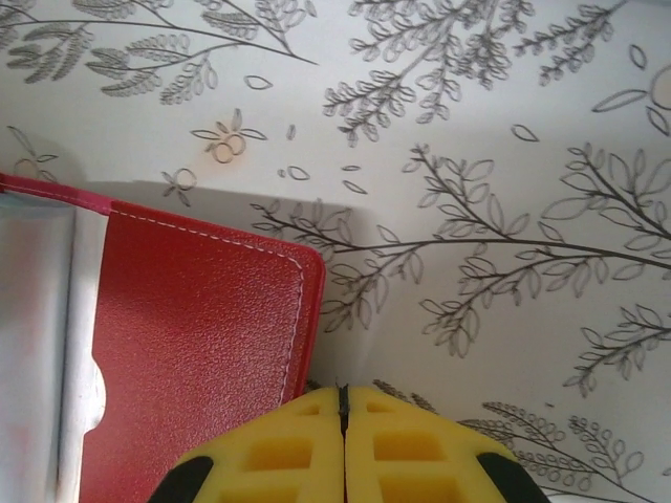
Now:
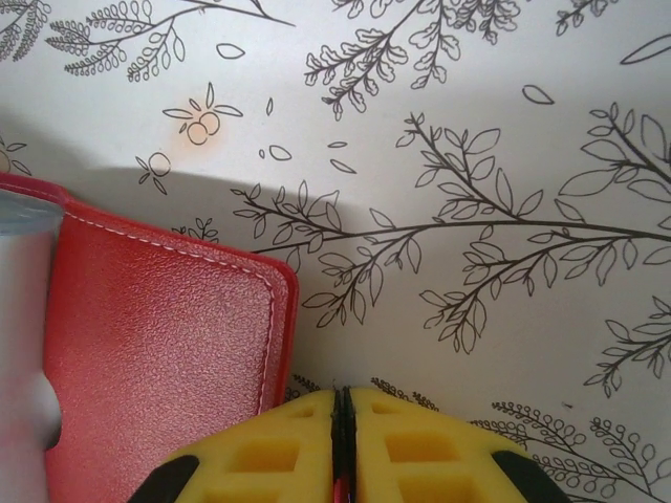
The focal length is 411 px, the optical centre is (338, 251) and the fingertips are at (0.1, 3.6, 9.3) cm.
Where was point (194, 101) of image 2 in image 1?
[222, 124]
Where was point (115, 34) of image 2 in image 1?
[153, 62]
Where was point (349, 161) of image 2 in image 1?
[361, 183]
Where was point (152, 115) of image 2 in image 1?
[181, 135]
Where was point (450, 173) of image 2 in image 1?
[449, 196]
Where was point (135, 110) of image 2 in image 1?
[166, 130]
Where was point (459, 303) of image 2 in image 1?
[455, 311]
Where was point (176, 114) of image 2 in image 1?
[204, 135]
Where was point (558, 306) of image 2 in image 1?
[541, 315]
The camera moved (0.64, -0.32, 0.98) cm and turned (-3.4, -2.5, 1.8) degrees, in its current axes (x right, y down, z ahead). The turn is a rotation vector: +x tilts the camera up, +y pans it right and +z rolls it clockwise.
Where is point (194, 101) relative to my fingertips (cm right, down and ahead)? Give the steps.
Same point in image 1: (222, 124)
Lens distortion: small
Corrected for the turn = (222, 124) rotated by (3.4, 2.5, -1.8) degrees = (235, 102)
Disparity in x = 235 − 194 = 41 px
Pixels from centre = 235 − 338 = -103 px
Depth = (focal length × move right − pixels from centre × move ahead) / disparity = (411 × 0.64 − (-103) × 0.98) / 41 = (263.04 − (-100.94)) / 41 = 363.98 / 41 = 8.9 cm
Right of the camera = (x − centre x) × depth / focal length = (194 − 338) × 8.9 / 411 = -3.1 cm
Down from the camera = (y − centre y) × depth / focal length = (101 − 251) × 8.9 / 411 = -3.2 cm
Offset = (right, down, depth) − fingertips = (-3.1, -3.2, 8.9) − (0.1, 3.6, 9.3) = (-3.2, -6.8, -0.4) cm
Between the fingers? no
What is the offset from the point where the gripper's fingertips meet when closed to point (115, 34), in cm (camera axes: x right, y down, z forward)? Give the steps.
Same point in image 1: (153, 62)
Lens distortion: small
Corrected for the turn = (153, 62) rotated by (3.4, 2.5, -1.8) degrees = (163, 41)
Disparity in x = 163 − 115 = 48 px
Pixels from centre = 163 − 338 = -175 px
Depth = (focal length × move right − pixels from centre × move ahead) / disparity = (411 × 0.64 − (-175) × 0.98) / 48 = (263.04 − (-171.5)) / 48 = 434.54 / 48 = 9.1 cm
Right of the camera = (x − centre x) × depth / focal length = (115 − 338) × 9.1 / 411 = -4.9 cm
Down from the camera = (y − centre y) × depth / focal length = (34 − 251) × 9.1 / 411 = -4.8 cm
Offset = (right, down, depth) − fingertips = (-4.9, -4.8, 9.1) − (0.1, 3.6, 9.3) = (-5.0, -8.4, -0.2) cm
Between the fingers? no
